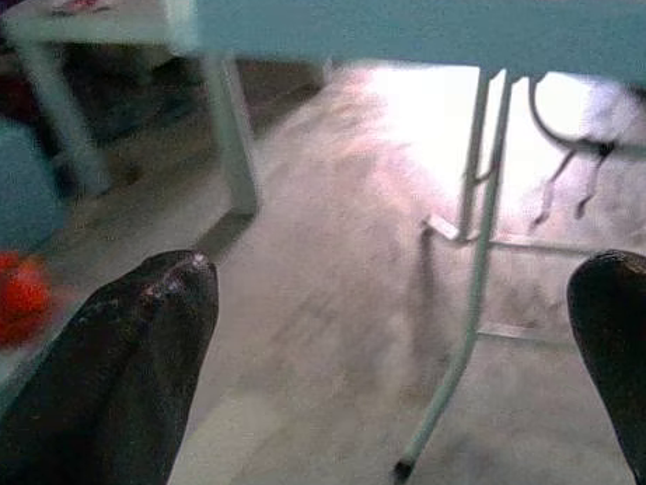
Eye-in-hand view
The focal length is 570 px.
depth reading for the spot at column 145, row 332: 7.3cm.
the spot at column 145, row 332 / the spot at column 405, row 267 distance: 111.0cm.
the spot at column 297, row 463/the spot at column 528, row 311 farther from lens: The spot at column 528, row 311.
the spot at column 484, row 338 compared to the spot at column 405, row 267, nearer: The spot at column 484, row 338.
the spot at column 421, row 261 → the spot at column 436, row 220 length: 12.9cm.
